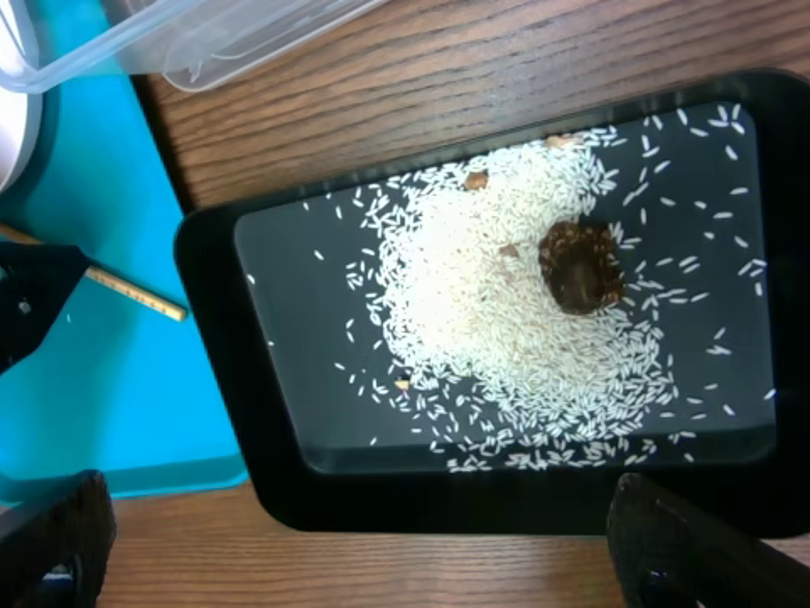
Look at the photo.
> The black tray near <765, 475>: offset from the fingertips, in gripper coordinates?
Right 7.3 inches, down 4.1 inches, forward 4.8 inches.
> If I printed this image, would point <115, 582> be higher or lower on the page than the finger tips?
Lower.
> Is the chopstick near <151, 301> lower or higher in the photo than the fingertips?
Higher.
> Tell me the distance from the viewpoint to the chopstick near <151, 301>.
13.2 inches.
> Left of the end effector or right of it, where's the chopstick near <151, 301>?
Left.
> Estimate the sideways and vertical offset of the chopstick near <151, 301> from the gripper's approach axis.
Left 5.0 inches, down 2.7 inches.
